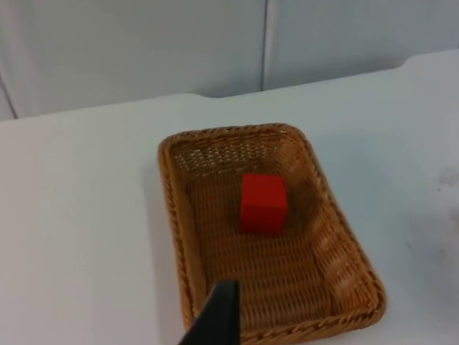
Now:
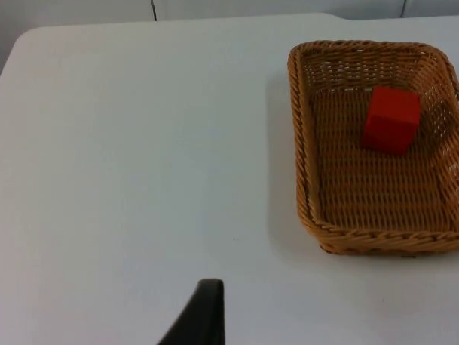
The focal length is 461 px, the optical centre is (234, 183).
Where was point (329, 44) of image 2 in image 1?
[195, 134]
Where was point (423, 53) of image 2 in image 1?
[282, 132]
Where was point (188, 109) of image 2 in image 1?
[60, 215]
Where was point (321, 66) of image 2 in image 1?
[192, 154]
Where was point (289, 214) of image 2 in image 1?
[179, 318]
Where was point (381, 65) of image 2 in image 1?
[247, 146]
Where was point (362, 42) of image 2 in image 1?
[226, 128]
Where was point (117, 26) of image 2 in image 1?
out of view
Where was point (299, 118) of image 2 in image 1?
[175, 218]
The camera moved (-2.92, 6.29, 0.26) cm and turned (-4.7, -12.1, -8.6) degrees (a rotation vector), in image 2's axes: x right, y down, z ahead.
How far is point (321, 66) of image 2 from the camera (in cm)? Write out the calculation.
In image 1: (192, 154)
Lens distortion: small
Without the rotation = (192, 154) rotated by (4.7, 12.1, 8.6) degrees = (297, 117)
Parallax in y = 117 - 66 = 51 px
Pixels from centre = 117 - 183 = -66 px
Depth = (focal length × move down - pixels from centre × move ahead) / parallax = (461 × 6.29 - (-66) × 0.26) / 51 = (2899.69 - (-17.16)) / 51 = 2916.85 / 51 = 57.2 cm
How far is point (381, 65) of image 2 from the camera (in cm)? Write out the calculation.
In image 1: (247, 146)
Lens distortion: small
Without the rotation = (247, 146) rotated by (4.7, 12.1, 8.6) degrees = (355, 116)
Parallax in y = 116 - 65 = 51 px
Pixels from centre = 116 - 183 = -67 px
Depth = (focal length × move down - pixels from centre × move ahead) / parallax = (461 × 6.29 - (-67) × 0.26) / 51 = (2899.69 - (-17.42)) / 51 = 2917.11 / 51 = 57.2 cm
